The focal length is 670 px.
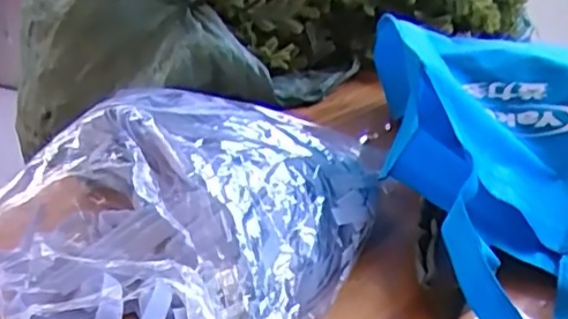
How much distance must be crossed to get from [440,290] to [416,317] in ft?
0.089

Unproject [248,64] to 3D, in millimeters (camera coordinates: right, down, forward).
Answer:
(-36, -99, 701)

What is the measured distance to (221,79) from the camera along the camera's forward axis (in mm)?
703

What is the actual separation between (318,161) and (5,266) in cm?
22.9

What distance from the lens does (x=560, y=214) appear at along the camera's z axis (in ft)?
1.800

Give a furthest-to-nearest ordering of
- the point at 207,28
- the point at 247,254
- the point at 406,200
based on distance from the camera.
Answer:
the point at 207,28, the point at 406,200, the point at 247,254

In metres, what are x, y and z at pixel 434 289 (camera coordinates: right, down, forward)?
(0.108, 0.093, 0.473)

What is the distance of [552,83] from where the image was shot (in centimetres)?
63.2

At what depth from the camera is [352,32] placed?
32.32 inches

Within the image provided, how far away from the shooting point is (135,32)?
2.488 feet

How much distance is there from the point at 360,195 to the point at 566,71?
26.6 centimetres

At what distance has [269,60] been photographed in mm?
733

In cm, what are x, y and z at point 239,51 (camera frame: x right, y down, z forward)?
(-4.6, -11.2, 70.7)

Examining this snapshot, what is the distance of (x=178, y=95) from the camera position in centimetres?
56.6

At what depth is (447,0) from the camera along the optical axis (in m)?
0.838

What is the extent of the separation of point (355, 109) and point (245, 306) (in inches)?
17.11

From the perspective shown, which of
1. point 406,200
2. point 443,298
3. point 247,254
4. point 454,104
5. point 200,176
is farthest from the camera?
point 406,200

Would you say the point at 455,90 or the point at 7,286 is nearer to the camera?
the point at 7,286

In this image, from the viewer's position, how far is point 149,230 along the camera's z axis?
17.63 inches

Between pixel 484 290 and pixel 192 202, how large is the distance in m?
0.198

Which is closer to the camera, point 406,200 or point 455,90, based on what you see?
point 455,90

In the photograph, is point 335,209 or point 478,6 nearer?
point 335,209

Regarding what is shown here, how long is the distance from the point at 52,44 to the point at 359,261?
0.472 metres
